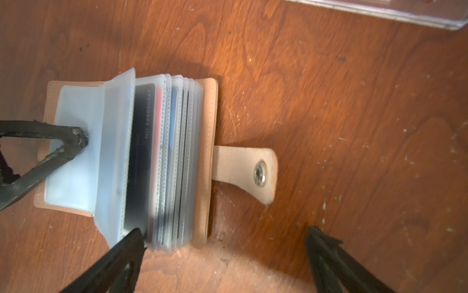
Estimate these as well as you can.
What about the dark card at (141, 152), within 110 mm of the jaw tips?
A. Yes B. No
A
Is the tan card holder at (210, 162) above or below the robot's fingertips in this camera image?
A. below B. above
B
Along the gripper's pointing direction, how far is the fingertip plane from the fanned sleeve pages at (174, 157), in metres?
0.017 m.
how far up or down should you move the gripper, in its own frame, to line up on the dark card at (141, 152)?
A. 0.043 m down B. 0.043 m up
B
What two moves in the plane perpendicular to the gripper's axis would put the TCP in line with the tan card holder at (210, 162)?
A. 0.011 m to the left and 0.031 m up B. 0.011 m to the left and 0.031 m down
A
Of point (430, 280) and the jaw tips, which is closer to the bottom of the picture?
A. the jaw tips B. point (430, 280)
B
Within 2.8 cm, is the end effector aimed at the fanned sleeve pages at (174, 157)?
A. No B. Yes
A
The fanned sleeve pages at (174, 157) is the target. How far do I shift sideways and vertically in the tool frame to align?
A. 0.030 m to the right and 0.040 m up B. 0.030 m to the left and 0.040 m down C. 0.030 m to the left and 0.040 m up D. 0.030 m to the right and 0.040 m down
C
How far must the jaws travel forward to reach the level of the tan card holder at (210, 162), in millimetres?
26 mm.
